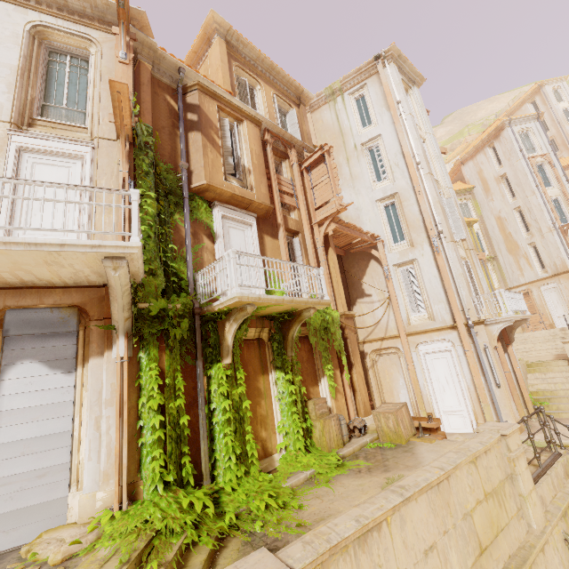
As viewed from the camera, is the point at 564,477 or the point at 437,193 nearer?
the point at 564,477

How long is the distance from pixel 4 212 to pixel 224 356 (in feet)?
18.7

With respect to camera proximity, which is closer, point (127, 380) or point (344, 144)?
point (127, 380)

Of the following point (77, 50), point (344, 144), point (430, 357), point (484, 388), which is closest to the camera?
point (77, 50)

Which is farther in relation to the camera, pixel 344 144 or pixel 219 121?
pixel 344 144

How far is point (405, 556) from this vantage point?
10.5 ft

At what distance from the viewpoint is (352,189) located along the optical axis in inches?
665

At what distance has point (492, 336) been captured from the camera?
12188mm

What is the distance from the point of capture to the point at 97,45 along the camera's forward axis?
26.9 ft

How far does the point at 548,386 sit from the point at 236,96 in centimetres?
1992

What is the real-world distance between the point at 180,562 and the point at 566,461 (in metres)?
8.12

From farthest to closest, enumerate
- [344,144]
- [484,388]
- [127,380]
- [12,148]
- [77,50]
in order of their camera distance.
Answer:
[344,144], [484,388], [77,50], [12,148], [127,380]

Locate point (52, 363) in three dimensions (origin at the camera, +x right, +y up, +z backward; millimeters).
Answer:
(-4690, -1593, -5762)

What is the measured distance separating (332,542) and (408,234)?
573 inches

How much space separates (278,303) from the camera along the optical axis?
7422 mm

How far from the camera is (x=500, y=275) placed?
30.4 m

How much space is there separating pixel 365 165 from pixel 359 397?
1284 cm

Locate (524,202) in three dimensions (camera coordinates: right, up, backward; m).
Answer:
(23.44, 8.04, -27.83)

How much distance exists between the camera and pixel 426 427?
9328 mm

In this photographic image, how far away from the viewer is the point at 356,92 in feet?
59.3

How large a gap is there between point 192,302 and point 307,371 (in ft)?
16.0

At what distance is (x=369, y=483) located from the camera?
653 cm

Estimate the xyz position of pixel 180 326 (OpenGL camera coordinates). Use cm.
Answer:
(-249, -102, -684)
